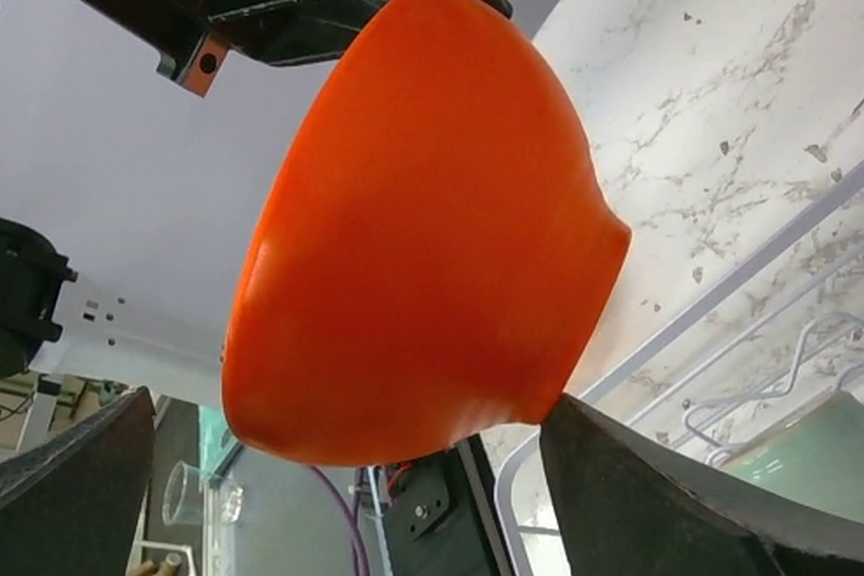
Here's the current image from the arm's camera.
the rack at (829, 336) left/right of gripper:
right
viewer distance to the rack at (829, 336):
34.5 centimeters
